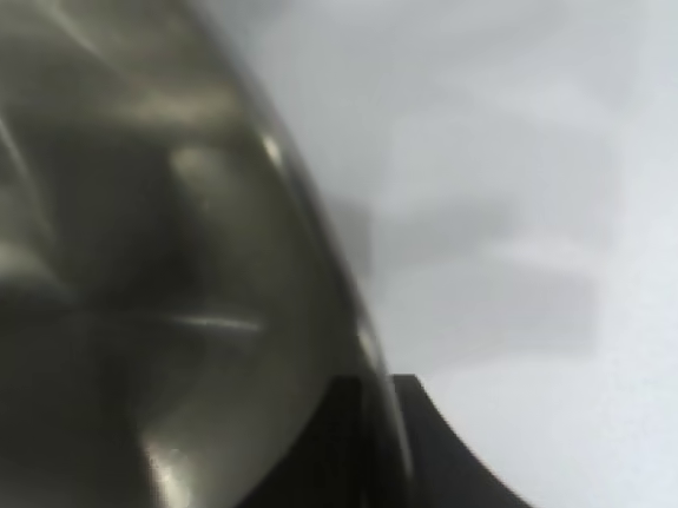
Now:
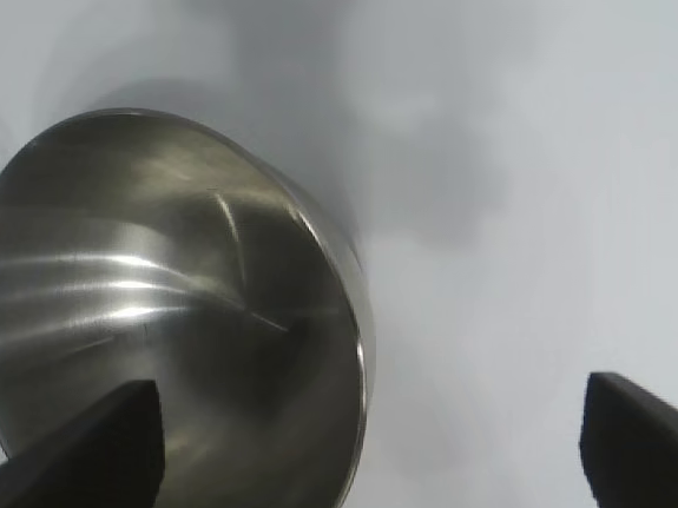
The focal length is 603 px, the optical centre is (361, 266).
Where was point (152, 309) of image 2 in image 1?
out of view
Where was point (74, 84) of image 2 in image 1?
out of view
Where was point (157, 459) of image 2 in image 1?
on the gripper
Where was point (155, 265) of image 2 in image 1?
out of view
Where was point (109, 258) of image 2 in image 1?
out of view
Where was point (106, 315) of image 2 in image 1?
out of view
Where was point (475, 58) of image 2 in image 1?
out of view
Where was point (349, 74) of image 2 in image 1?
out of view
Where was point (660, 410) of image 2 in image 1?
on the gripper
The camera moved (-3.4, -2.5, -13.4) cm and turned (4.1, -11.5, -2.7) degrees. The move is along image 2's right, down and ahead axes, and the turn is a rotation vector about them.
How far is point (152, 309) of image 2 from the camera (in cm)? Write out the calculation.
In image 1: out of view, so can't triangulate
Depth ≈ 32.8 cm
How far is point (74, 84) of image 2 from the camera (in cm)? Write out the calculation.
In image 1: out of view, so can't triangulate
Depth ≈ 35.2 cm
